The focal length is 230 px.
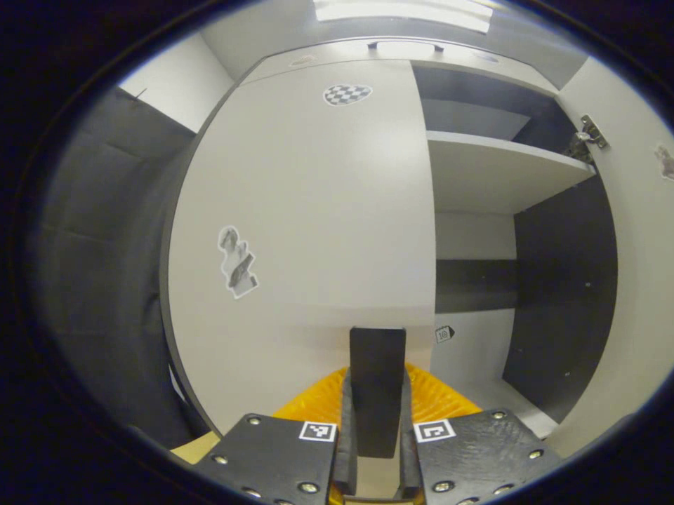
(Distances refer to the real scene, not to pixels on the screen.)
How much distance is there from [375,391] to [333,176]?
0.17m

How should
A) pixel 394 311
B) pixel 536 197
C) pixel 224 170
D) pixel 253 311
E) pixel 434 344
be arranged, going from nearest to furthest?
pixel 394 311
pixel 253 311
pixel 224 170
pixel 536 197
pixel 434 344

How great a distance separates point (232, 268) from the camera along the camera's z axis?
0.575ft

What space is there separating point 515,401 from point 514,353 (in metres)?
0.14

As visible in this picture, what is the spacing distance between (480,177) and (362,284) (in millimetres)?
248

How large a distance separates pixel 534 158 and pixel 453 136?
10.8 centimetres

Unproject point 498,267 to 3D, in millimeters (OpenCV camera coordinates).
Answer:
(341, 36, 386)

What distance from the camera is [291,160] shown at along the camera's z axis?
173 mm

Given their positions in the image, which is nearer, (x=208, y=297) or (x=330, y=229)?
(x=330, y=229)

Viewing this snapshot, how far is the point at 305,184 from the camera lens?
0.549 ft

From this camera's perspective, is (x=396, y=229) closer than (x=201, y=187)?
Yes

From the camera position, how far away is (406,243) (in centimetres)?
14.5

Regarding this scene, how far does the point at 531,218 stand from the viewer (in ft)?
1.02

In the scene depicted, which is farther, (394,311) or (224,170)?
(224,170)

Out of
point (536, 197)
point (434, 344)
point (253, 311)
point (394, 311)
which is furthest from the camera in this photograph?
point (434, 344)

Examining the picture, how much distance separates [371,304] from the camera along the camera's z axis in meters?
0.15

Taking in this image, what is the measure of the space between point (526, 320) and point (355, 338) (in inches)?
17.37

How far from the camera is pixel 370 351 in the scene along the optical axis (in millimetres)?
109

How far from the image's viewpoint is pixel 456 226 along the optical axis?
416 millimetres

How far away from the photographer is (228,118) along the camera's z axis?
208mm

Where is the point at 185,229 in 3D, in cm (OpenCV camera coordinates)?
(-16.0, -2.7, 19.6)

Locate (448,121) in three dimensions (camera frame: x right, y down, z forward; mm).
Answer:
(201, -293, 325)

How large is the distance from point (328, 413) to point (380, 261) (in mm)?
110
